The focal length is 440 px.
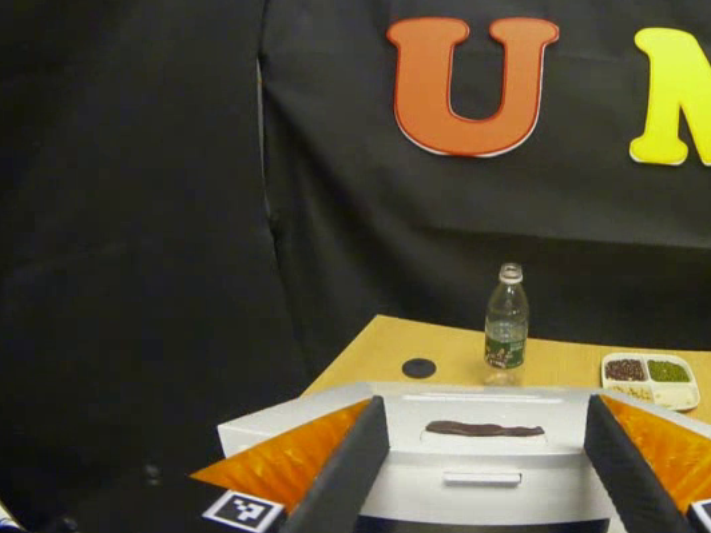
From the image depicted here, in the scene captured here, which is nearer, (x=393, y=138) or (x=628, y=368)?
(x=628, y=368)

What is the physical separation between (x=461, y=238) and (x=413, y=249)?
0.100 metres

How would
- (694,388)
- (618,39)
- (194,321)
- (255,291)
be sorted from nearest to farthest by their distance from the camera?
(694,388) < (618,39) < (194,321) < (255,291)

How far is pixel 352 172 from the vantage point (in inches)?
33.24

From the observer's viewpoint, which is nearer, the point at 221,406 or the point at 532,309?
the point at 532,309

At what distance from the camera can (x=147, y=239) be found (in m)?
0.722

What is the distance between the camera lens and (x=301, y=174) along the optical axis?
2.996 ft

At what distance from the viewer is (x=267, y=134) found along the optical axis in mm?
878

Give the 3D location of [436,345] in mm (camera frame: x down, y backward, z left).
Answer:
(155, -717, -133)

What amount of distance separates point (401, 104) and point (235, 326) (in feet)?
2.060

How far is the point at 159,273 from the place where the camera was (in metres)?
0.755

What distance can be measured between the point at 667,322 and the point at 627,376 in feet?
0.862

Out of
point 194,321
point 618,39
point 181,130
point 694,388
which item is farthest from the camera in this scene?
point 194,321

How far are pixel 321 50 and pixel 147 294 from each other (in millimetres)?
629

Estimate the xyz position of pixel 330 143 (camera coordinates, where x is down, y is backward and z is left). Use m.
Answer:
(-0.276, -0.837, 0.061)

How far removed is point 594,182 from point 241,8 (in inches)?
31.83

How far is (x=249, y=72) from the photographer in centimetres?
78.7

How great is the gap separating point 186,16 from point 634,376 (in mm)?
1041

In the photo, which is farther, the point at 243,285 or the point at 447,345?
the point at 243,285

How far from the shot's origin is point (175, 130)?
709mm

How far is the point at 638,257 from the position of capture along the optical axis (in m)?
0.657

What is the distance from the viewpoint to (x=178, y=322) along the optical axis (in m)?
0.803

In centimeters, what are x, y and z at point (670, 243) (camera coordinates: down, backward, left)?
(-3.7, -61.8, -56.3)
